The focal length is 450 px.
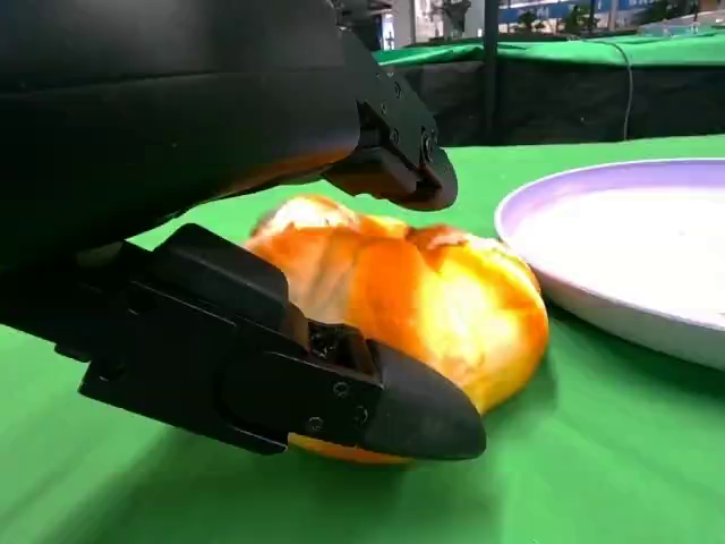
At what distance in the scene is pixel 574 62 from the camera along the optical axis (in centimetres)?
75.9

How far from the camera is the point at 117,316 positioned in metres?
0.074

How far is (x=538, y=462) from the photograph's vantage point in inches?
4.63

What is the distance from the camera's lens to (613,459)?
116 mm

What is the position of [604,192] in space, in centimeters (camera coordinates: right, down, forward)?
(14.0, -4.9, 26.3)

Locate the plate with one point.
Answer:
[636,227]

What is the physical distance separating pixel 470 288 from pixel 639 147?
392 mm

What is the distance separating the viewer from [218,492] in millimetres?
121

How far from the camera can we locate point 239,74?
68 mm

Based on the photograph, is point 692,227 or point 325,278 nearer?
point 325,278

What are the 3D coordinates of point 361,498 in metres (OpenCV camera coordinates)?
(-0.002, 0.058, 0.115)

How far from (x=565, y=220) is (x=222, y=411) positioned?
0.730 ft

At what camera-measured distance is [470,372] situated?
12.0 cm

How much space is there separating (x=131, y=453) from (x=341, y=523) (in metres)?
0.073

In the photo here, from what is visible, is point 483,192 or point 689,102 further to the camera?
point 689,102

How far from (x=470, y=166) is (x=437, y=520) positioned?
1.233 feet

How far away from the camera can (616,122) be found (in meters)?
0.767

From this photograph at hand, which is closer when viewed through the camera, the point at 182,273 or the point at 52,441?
the point at 182,273
